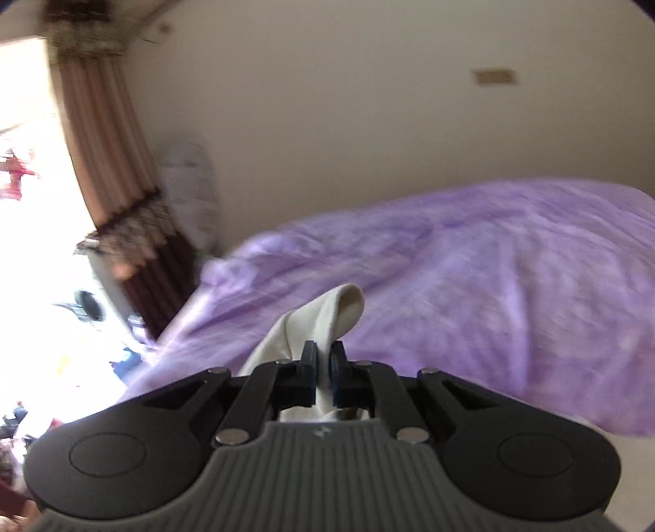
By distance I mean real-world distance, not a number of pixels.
The distance of the spot at (353, 111) from the spot at (459, 184) is about 0.72 m.
Of the spot at (459, 184) and the spot at (311, 366), the more remote from the camera is the spot at (459, 184).
Judging by eye, the spot at (256, 144) is 1.72 m from the camera.
The nearer to the camera, of the spot at (239, 171) and the spot at (288, 78), is the spot at (288, 78).
